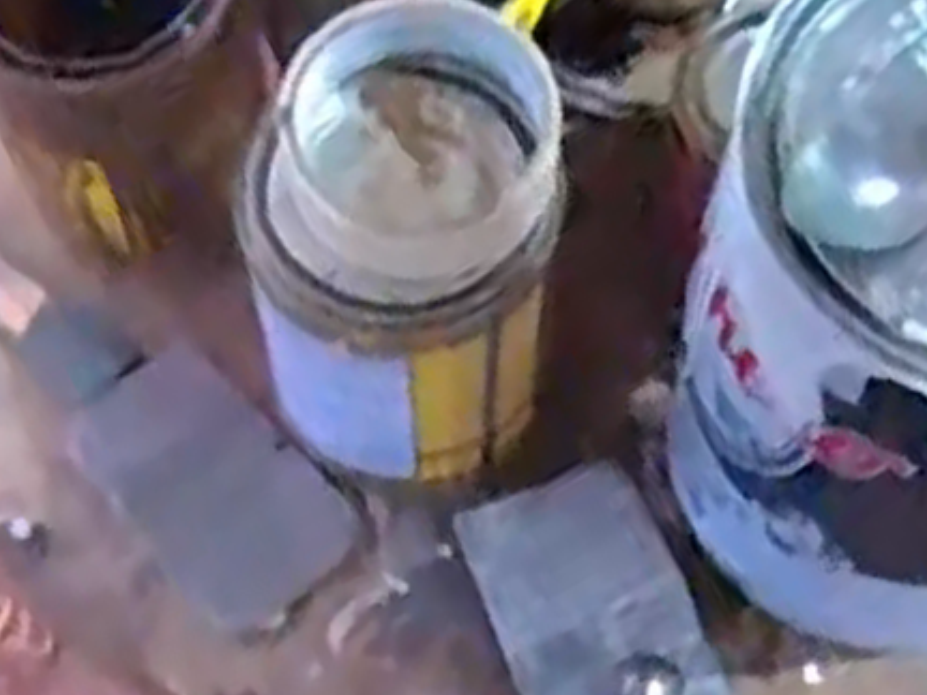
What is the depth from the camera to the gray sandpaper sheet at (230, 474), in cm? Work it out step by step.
Opposite edges: (110, 387), (309, 593)
True size across the view: about 11.2 cm
Size in the image = sqrt((309 - 110)^2 + (593 - 387)^2) = 286 px
Focal length: about 1650 px
Distance from the camera = focal length * true size / size in the image = 1650 * 11.2 / 286 = 64.6 cm
